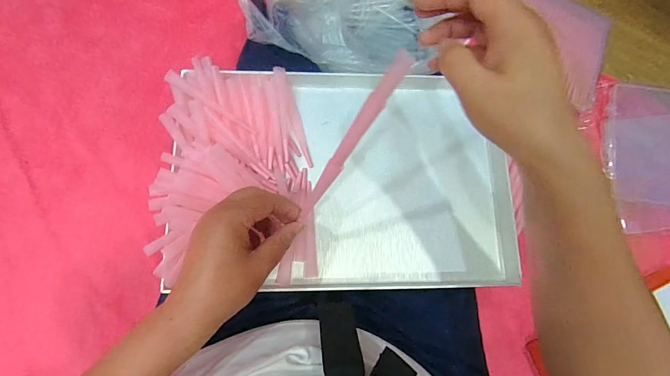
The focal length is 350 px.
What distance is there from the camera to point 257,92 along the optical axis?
0.400m

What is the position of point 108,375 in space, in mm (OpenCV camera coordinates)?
(-159, 132, 244)

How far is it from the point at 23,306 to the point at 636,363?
70.2 cm

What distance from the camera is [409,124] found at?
43.6 centimetres

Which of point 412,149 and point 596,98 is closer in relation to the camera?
point 412,149

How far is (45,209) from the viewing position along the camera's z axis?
1.707ft

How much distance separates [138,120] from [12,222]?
0.762ft

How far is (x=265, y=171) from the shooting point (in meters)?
0.399

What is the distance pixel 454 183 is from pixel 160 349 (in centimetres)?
34.9

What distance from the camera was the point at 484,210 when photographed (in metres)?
0.421

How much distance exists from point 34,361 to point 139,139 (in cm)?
35.9

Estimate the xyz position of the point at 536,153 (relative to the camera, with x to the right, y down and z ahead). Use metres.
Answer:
(0.131, -0.022, 0.224)

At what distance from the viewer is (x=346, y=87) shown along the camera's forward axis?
436 millimetres

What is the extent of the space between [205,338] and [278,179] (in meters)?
0.188

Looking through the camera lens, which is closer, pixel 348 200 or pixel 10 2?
pixel 348 200

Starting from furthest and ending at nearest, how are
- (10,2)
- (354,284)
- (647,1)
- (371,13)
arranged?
(647,1) > (10,2) > (371,13) > (354,284)

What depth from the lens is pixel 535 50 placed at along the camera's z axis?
21.2 centimetres

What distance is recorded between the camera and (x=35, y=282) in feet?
1.663

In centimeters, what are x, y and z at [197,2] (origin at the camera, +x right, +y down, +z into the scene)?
(-22.5, -30.3, 56.7)

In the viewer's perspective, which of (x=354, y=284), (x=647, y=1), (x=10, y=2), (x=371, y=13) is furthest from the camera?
(x=647, y=1)

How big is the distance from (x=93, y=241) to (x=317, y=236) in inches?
14.33

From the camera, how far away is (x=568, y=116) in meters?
0.217
